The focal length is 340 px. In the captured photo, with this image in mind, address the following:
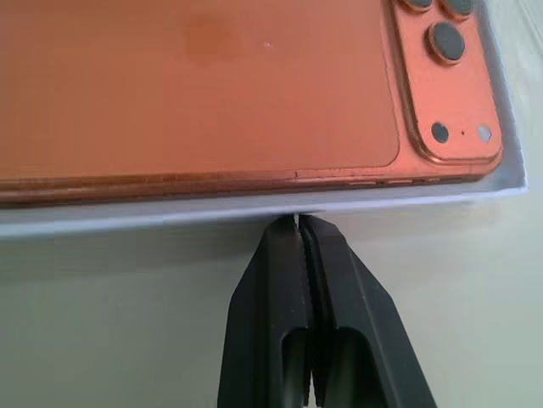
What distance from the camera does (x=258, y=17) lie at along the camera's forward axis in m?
0.091

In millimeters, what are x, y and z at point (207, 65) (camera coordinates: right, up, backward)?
(-15, 35, -84)

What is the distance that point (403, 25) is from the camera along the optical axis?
109mm

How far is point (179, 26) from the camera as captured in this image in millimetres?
84

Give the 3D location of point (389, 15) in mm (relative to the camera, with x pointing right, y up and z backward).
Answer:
(40, 62, -109)

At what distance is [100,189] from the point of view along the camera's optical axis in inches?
2.85

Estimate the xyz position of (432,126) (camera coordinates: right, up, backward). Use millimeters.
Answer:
(51, 24, -103)

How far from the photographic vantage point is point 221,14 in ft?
0.286

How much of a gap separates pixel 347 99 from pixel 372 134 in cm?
1.2

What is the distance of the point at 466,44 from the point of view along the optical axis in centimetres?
11.6

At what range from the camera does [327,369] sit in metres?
0.060

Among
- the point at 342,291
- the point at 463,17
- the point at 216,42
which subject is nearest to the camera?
the point at 342,291

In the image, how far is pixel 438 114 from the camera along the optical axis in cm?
10.5

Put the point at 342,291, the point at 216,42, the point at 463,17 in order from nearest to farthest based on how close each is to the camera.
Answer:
the point at 342,291, the point at 216,42, the point at 463,17

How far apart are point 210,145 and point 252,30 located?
0.117ft

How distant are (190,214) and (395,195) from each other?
0.061 meters

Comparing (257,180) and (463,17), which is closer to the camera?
(257,180)

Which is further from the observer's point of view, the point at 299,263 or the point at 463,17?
the point at 463,17

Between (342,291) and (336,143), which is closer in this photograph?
(342,291)

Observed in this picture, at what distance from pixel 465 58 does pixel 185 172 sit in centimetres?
10.4

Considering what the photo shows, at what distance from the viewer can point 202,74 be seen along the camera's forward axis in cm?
8.3
